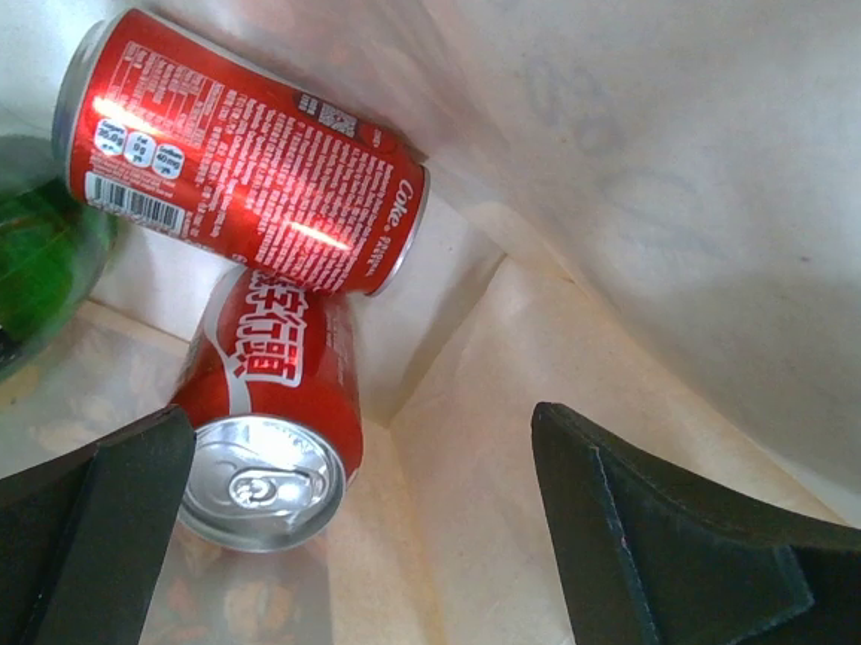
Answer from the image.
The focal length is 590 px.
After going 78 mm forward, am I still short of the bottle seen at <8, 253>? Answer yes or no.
No
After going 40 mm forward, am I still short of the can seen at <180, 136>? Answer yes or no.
Yes
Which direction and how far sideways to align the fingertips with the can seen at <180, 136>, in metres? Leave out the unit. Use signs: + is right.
-0.054
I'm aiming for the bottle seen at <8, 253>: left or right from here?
left
